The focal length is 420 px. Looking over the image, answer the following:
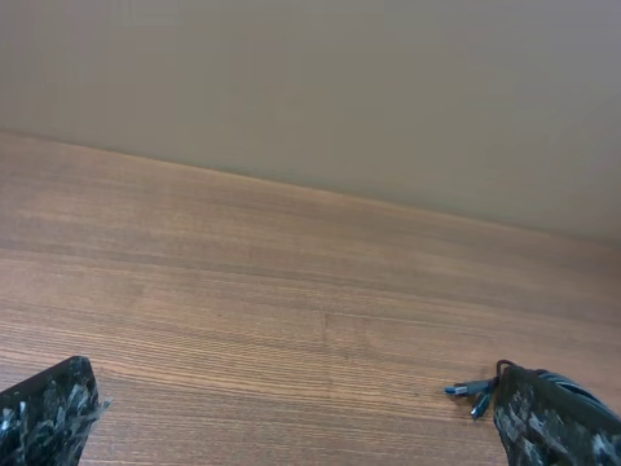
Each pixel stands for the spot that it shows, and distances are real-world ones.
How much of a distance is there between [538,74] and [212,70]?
1.451ft

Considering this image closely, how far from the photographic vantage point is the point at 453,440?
0.990 ft

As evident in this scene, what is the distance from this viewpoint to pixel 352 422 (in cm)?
29.5

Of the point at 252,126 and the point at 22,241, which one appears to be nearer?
the point at 22,241

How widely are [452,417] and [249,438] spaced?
156 millimetres

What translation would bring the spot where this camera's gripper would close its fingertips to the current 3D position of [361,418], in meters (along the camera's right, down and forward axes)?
(0.039, 0.099, 0.204)

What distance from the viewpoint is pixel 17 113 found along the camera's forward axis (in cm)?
56.3

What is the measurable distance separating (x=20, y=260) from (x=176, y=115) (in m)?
0.298

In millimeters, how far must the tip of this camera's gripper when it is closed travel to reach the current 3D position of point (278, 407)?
217

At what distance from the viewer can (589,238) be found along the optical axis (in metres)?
0.711

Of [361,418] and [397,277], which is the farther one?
[397,277]

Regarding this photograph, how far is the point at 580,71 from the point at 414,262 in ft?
1.178

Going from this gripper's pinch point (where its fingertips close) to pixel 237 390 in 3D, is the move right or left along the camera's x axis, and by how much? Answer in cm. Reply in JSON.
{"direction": "left", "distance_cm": 4.9}

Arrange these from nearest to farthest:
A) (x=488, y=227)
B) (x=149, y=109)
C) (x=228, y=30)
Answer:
1. (x=228, y=30)
2. (x=149, y=109)
3. (x=488, y=227)

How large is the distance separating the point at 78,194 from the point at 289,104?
0.292 meters

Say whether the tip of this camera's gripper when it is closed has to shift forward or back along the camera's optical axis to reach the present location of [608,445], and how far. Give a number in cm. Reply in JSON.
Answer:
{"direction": "back", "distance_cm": 3.2}

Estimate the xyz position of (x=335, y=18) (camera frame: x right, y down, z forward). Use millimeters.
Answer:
(31, -270, 527)

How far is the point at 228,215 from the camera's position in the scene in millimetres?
506

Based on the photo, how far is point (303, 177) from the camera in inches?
25.09

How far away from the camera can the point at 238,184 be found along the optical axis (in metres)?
0.588

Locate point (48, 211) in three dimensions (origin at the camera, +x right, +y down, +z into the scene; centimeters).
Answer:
(-27.3, -2.2, 42.9)

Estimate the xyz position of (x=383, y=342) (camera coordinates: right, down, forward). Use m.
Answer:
(0.065, 0.097, 0.374)

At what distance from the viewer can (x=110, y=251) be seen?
0.396 m

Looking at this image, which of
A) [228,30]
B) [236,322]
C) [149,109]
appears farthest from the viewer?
[149,109]

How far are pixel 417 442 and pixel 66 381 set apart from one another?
0.889ft

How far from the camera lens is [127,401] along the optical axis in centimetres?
26.8

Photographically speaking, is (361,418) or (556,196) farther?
(556,196)
